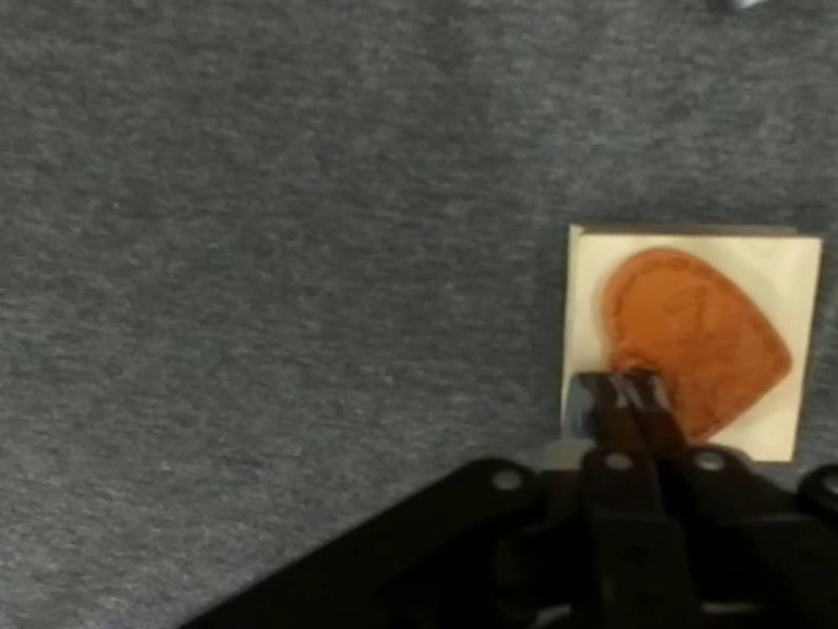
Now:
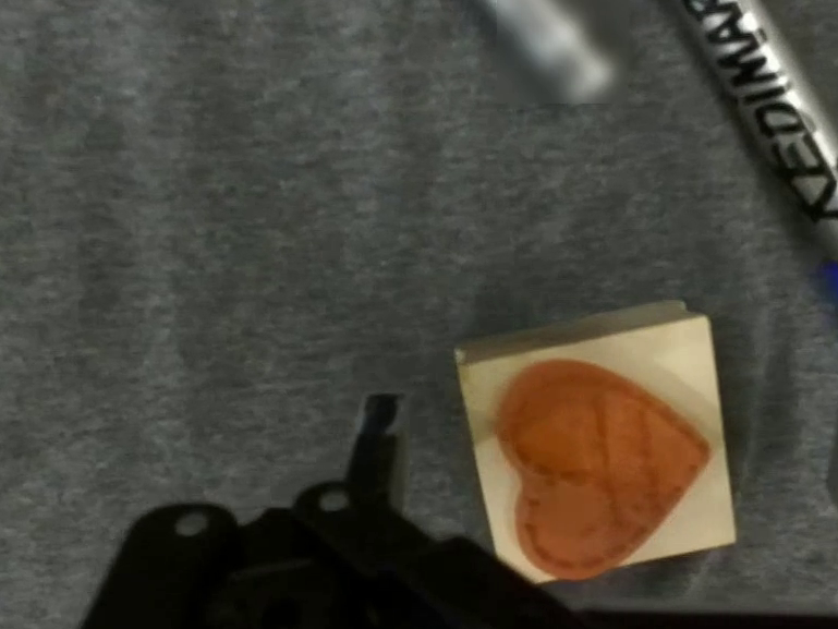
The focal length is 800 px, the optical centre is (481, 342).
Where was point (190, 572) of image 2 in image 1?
on the gripper
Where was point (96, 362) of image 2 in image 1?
[236, 146]
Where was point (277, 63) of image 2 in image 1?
out of view
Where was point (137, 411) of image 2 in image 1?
[260, 203]
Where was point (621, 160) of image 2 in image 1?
[766, 82]
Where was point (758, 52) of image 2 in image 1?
out of view
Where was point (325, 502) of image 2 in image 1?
on the gripper
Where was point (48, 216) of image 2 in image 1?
out of view
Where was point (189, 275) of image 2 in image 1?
[343, 85]
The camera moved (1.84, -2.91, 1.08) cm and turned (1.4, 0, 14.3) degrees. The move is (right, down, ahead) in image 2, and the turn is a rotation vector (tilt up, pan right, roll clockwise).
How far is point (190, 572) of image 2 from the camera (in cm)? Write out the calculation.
Match in image 1: it moves with the camera, so can't triangulate
Depth by eye: about 9.8 cm
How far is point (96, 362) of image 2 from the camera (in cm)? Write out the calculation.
Match in image 1: (236, 146)
Lens distortion: small
With the camera's turn undone = (236, 146) rotated by (-1.4, 0, -14.3) degrees = (199, 232)
Parallax in y = 232 - 362 = -130 px
Pixels from centre = 232 - 342 = -110 px
Depth = (focal length * move down - pixels from centre * move ahead) / parallax = (800 * (-2.91) - (-110) * 1.08) / (-130) = (-2328 - (-118.8)) / (-130) = -2209.2 / (-130) = 17.0 cm
